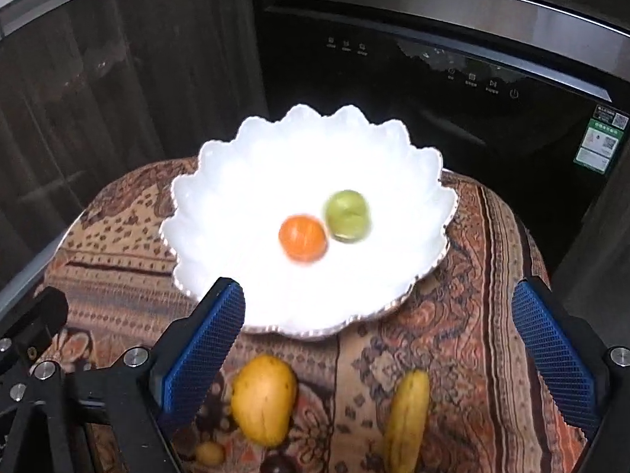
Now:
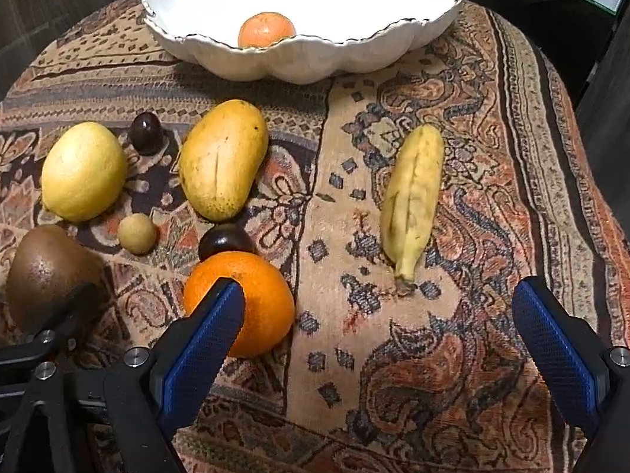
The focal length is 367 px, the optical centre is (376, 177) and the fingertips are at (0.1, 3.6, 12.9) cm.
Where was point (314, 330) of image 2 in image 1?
out of view
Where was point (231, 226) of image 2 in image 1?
[278, 452]
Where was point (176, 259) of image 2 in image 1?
[242, 470]
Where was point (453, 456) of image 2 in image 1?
out of view
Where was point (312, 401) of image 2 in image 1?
out of view
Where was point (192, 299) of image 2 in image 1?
out of view
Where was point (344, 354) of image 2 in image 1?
out of view
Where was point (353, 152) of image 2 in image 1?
[361, 387]
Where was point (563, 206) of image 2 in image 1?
[526, 413]
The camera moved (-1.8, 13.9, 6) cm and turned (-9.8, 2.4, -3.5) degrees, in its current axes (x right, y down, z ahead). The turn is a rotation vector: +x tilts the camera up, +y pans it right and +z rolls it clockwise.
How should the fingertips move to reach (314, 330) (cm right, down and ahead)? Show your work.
Match in image 1: out of view, so can't triangulate
Depth by eye ≈ 15.7 cm
Right of the camera ≈ -2.9 cm
Down from the camera ≈ 7.0 cm
From the fingertips = (right, down, depth) - fingertips = (-2.9, 7.0, 15.7) - (0.1, 3.6, 12.9) = (-3.0, 3.4, 2.8) cm
Would closing now pinch that exact spot? no
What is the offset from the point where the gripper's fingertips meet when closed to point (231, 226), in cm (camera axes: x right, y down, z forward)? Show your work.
Match in image 1: (278, 452)
Lens distortion: too large to triangulate
Depth by eye ≈ 17.1 cm
Right of the camera ≈ -7.2 cm
Down from the camera ≈ 2.4 cm
From the fingertips = (right, down, depth) - fingertips = (-7.2, 2.4, 17.1) - (0.1, 3.6, 12.9) = (-7.3, -1.2, 4.2) cm
Would closing now pinch that exact spot? no
